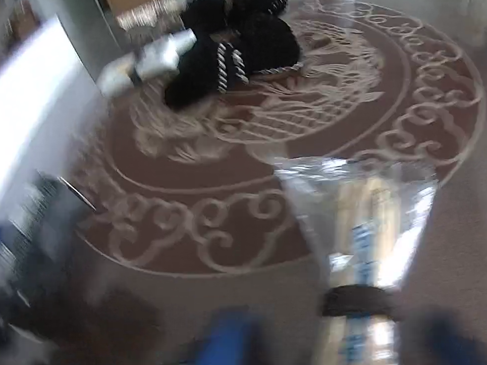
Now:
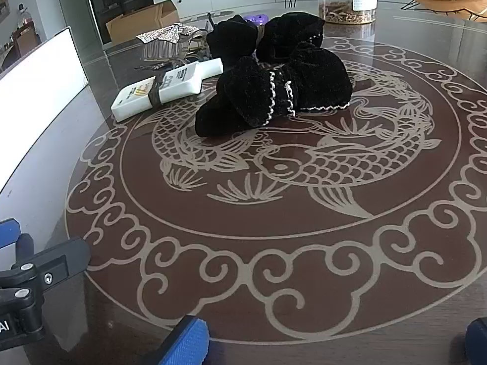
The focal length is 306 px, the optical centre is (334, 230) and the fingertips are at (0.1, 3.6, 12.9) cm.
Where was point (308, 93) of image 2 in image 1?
[257, 59]
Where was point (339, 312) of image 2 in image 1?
[256, 250]
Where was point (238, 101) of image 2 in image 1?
[192, 74]
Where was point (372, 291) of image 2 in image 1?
[286, 232]
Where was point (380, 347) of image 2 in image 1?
[282, 280]
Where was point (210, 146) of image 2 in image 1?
[175, 113]
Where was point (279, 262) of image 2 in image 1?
[214, 209]
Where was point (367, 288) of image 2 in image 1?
[283, 229]
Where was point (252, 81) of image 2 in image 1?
[204, 55]
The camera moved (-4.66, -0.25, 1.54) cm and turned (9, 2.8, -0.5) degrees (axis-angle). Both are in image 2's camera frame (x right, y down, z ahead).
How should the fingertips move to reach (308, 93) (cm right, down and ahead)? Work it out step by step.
Match in image 1: (257, 59)
Lens distortion: too large to triangulate
Depth ≈ 18.5 cm
Right of the camera ≈ -1.7 cm
Down from the camera ≈ -9.0 cm
Offset = (right, down, depth) - fingertips = (-1.7, -9.0, 18.5) - (0.1, 3.6, 12.9) = (-1.8, -12.6, 5.6) cm
If I closed now, would that point be between the fingertips? no
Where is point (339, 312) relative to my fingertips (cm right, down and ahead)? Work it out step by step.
Match in image 1: (256, 250)
Lens distortion: small
With the camera's turn undone = (256, 250) rotated by (-9, -2.8, 0.5) degrees = (237, 299)
Parallax in x = 237 - 339 = -102 px
Pixels from centre = 237 - 334 = -97 px
Depth = (focal length × move right - pixels from centre × move ahead) / parallax = (306 × (-4.66) - (-97) × 1.54) / (-102) = (-1425.96 - (-149.38)) / (-102) = -1276.58 / (-102) = 12.5 cm
Right of the camera = (x - centre x) × depth / focal length = (339 - 334) × 12.5 / 306 = 0.2 cm
Down from the camera = (y - centre y) × depth / focal length = (312 - 230) × 12.5 / 306 = 3.3 cm
Offset = (right, down, depth) - fingertips = (0.2, 3.3, 12.5) - (0.1, 3.6, 12.9) = (0.1, -0.3, -0.4) cm
If I closed now, would that point be between the fingertips? yes
